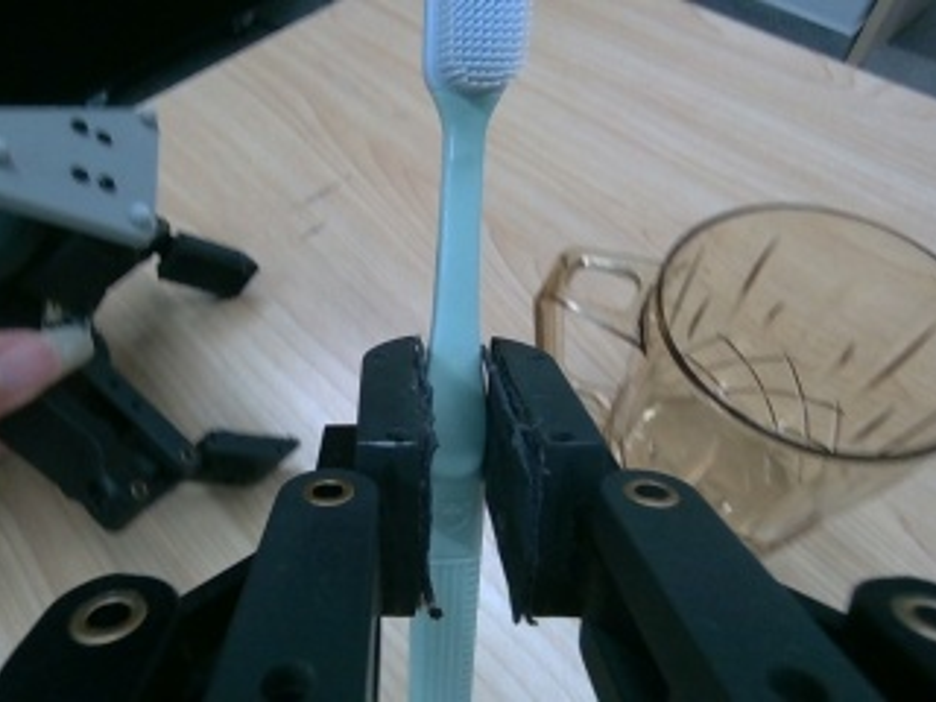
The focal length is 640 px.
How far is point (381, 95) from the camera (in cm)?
38.2
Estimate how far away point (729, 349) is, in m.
0.229
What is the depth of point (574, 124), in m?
0.356
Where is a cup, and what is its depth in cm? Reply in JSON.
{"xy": [811, 334], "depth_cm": 20.4}
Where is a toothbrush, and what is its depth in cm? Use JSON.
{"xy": [475, 65], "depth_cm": 9.6}
